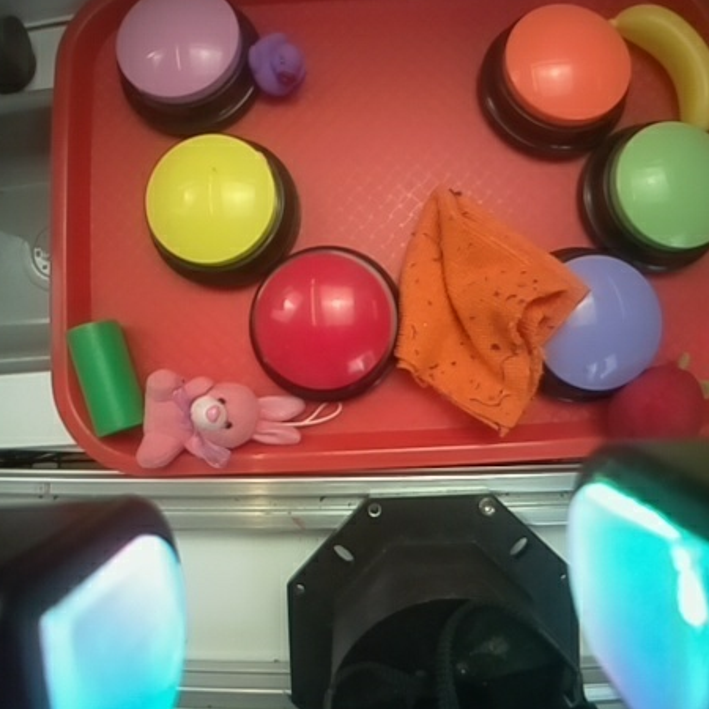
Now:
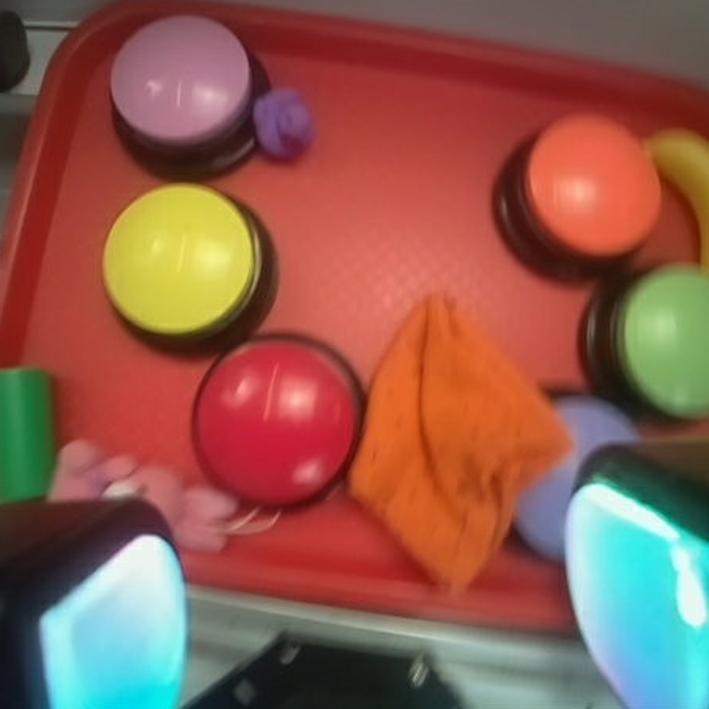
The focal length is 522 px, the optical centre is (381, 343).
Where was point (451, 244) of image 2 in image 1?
[448, 144]
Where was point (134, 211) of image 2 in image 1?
[163, 168]
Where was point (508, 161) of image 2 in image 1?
[485, 59]
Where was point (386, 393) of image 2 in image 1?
[414, 279]
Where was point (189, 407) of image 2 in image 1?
[246, 330]
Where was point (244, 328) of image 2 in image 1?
[278, 252]
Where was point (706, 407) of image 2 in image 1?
[705, 242]
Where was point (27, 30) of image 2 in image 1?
[28, 31]
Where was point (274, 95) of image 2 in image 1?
[264, 41]
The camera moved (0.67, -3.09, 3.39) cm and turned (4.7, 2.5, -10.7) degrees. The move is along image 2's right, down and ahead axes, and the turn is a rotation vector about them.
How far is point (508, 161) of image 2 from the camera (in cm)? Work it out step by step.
Same point in image 1: (485, 59)
Lens distortion: too large to triangulate
Estimated depth ≈ 27.8 cm
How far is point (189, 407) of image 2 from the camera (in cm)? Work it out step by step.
Same point in image 1: (246, 330)
Lens distortion: small
Without the rotation = (246, 330) rotated by (-4.7, -2.5, 10.7) degrees = (222, 345)
Parallax in y = 345 - 407 = -62 px
Pixels from centre = 345 - 343 = 2 px
Depth = (focal length * move down - pixels from centre * move ahead) / parallax = (522 * (-3.09) - 2 * 3.39) / (-62) = (-1612.98 - 6.78) / (-62) = -1619.76 / (-62) = 26.1 cm
